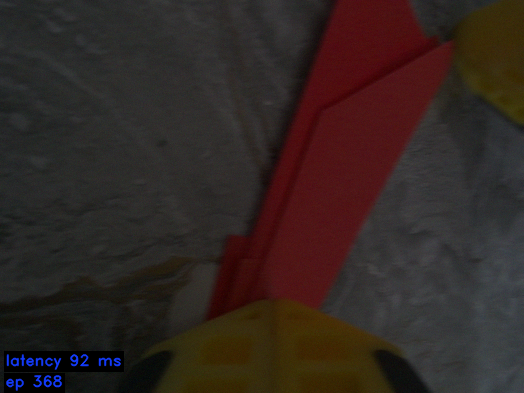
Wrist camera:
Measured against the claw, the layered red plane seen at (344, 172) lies right.
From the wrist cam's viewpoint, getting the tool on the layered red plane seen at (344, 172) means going up.
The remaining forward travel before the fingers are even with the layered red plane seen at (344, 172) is 31 millimeters.
